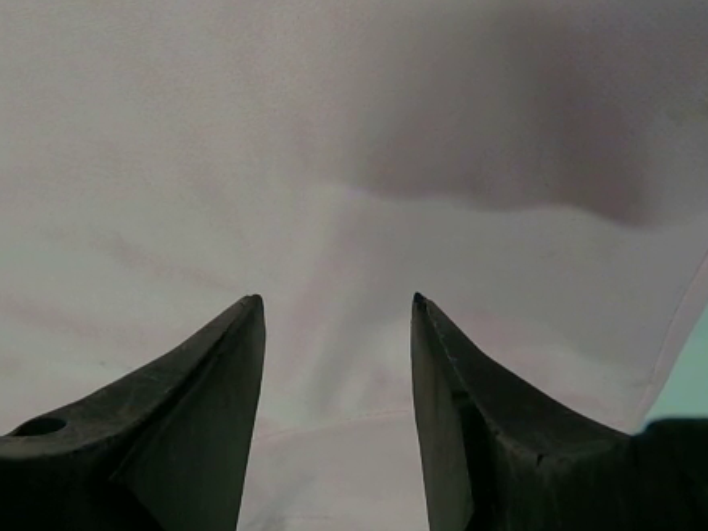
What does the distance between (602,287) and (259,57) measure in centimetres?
12.5

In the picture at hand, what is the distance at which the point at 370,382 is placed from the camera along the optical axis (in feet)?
0.762

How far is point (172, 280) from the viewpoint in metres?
0.208

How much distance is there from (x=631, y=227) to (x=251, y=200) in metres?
0.112

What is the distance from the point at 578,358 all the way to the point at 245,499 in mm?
158

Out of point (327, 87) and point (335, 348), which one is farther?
point (335, 348)

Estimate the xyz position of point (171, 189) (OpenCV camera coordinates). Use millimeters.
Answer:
(-54, -23, 186)

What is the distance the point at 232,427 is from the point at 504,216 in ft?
0.343

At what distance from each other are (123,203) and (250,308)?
3.02 inches

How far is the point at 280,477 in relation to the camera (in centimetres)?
27.1

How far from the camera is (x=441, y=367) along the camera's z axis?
0.101 meters

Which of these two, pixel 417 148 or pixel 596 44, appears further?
pixel 417 148

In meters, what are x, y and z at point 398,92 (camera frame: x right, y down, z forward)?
(0.012, -0.045, 0.164)

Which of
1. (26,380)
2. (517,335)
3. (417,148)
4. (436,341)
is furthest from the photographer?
(26,380)

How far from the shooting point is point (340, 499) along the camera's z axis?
0.279 metres

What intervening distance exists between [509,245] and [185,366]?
119 millimetres

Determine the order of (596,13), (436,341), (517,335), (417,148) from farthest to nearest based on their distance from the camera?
(517,335) → (417,148) → (596,13) → (436,341)

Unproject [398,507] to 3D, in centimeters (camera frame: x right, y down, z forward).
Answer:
(1.9, 10.5, 27.9)

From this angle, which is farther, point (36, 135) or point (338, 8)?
point (36, 135)

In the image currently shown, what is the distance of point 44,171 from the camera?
18.5cm

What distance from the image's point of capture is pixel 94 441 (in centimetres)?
6.8

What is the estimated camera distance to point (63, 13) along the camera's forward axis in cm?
15.6

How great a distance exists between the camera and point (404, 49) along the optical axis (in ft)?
0.515
